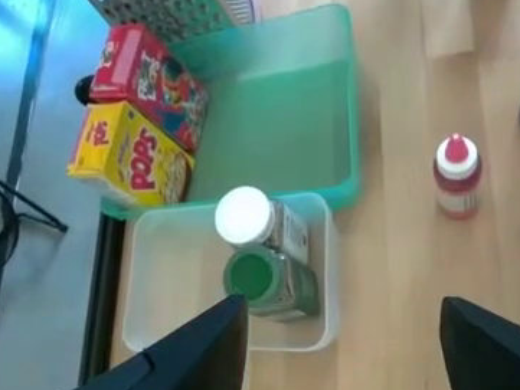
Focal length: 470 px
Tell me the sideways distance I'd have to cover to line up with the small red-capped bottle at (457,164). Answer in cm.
9.7 cm right
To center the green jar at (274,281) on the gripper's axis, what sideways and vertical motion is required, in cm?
2.8 cm left, 8.6 cm down
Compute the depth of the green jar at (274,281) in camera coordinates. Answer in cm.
32.6 cm
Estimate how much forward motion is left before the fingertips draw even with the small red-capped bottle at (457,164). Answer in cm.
22.1 cm
